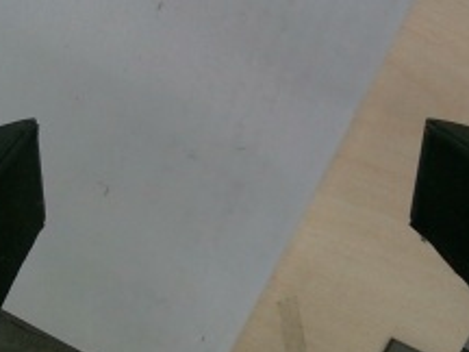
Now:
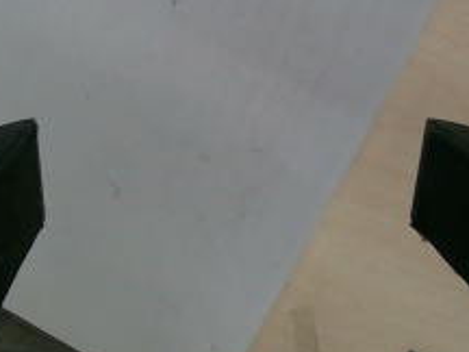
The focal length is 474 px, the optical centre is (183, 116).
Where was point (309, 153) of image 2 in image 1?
[292, 150]
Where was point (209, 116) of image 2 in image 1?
[195, 116]
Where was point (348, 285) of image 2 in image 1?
[331, 276]
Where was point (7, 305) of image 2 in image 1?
[4, 304]
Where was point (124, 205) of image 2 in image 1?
[114, 203]
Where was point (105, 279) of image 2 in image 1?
[96, 275]
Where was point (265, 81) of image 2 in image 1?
[249, 81]
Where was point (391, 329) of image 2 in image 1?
[373, 317]
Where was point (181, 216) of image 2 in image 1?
[169, 213]
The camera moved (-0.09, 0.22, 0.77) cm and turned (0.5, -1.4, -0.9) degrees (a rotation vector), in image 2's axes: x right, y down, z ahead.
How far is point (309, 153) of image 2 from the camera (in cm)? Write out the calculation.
Same point in image 1: (292, 150)
Lens distortion: small
Corrected for the turn = (292, 150) rotated by (-0.5, 1.4, 0.9) degrees = (304, 156)
Parallax in x = 304 - 309 = -5 px, too small to triangulate
Depth by eye ~ 24.5 cm
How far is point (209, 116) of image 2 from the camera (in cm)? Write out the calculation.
Same point in image 1: (195, 116)
Lens distortion: small
Corrected for the turn = (195, 116) rotated by (-0.5, 1.4, 0.9) degrees = (207, 120)
Parallax in y = 120 - 116 = 4 px, too small to triangulate
Depth by eye ~ 25.1 cm
